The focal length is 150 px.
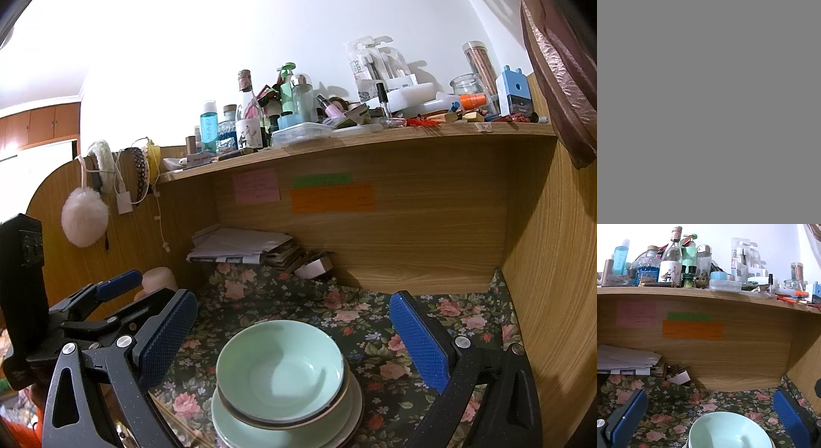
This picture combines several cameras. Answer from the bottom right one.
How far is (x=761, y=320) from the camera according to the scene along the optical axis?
55.5 cm

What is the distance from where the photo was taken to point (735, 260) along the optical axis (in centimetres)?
45.7

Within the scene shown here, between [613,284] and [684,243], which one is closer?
[613,284]

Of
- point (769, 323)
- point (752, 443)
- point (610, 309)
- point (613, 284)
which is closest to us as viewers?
point (752, 443)

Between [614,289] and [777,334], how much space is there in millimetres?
576

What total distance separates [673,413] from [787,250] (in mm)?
773

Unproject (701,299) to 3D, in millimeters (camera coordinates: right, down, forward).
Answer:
(-17, -86, 354)

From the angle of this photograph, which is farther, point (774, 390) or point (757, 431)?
point (774, 390)

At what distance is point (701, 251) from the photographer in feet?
1.261

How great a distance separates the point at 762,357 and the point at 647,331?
0.449m

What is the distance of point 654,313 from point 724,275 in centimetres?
29.6

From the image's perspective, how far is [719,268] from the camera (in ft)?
1.426

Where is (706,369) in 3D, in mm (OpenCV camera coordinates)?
(-10, 122, 553)

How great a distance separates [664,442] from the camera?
0.277 meters

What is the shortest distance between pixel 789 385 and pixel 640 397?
59.5 cm

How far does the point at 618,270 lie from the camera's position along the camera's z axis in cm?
34.3

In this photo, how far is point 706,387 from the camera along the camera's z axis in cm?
56.4

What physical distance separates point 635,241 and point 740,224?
0.410 metres

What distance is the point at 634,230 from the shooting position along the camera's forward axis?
16.93 inches

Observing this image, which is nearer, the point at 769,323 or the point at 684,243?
the point at 684,243

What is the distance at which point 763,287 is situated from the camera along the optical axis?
32.4 centimetres

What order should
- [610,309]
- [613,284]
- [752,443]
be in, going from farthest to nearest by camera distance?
1. [610,309]
2. [613,284]
3. [752,443]

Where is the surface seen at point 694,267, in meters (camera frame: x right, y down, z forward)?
(-0.037, -0.183, 0.376)
